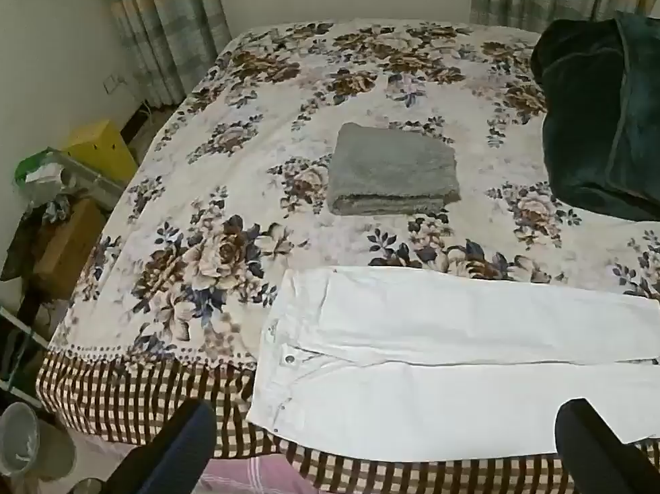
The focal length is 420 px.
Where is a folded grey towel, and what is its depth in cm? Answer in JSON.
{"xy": [391, 171], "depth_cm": 98.7}
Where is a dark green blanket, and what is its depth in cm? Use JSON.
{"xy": [650, 127], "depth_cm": 88.0}
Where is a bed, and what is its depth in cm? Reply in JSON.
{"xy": [219, 201], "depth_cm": 107.4}
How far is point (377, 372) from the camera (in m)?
0.796
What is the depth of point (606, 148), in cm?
93.0
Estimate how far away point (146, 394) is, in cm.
78.1
